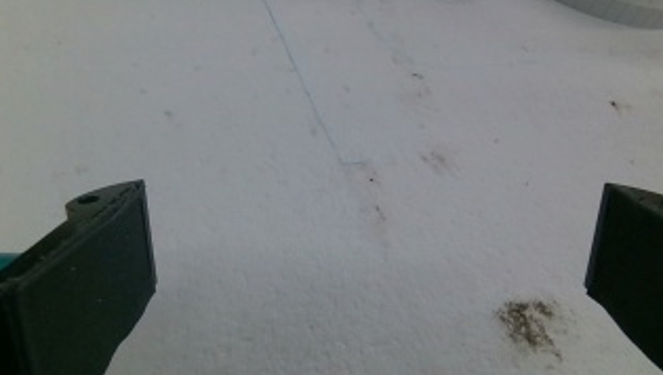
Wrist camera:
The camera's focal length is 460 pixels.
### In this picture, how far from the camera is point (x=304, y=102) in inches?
approx. 8.1 in

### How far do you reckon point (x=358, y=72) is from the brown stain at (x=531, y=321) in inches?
approx. 5.3 in

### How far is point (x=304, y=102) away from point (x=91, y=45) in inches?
approx. 3.9 in

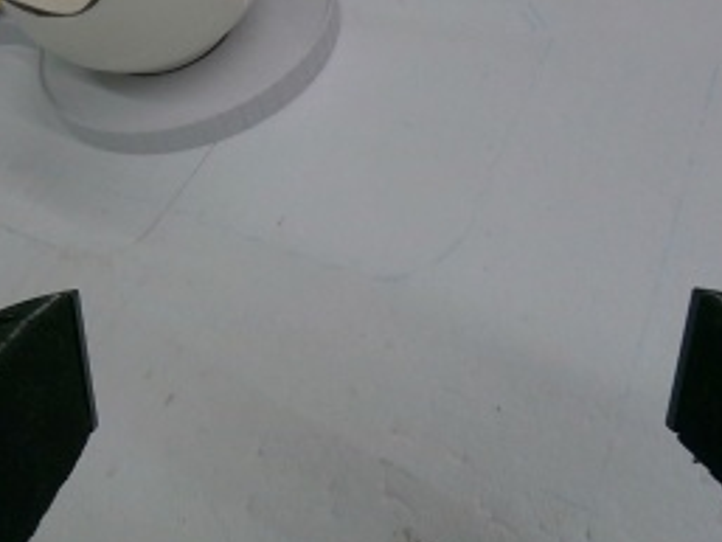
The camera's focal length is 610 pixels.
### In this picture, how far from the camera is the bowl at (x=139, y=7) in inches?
approx. 9.6 in

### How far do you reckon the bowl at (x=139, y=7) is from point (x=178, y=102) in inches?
approx. 2.2 in

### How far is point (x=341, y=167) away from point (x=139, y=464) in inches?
approx. 5.9 in

